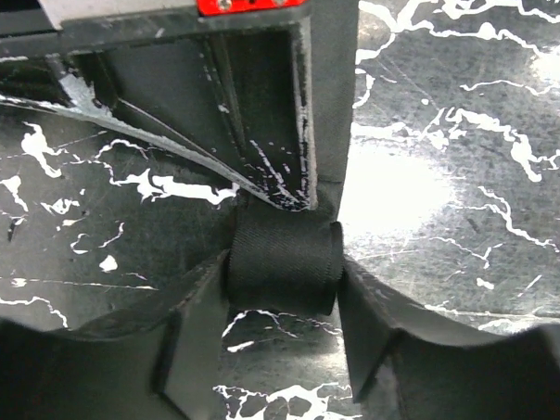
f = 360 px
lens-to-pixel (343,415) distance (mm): 159
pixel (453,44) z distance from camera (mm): 160
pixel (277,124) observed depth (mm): 111
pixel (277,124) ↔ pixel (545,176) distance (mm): 136
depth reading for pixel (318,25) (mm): 148
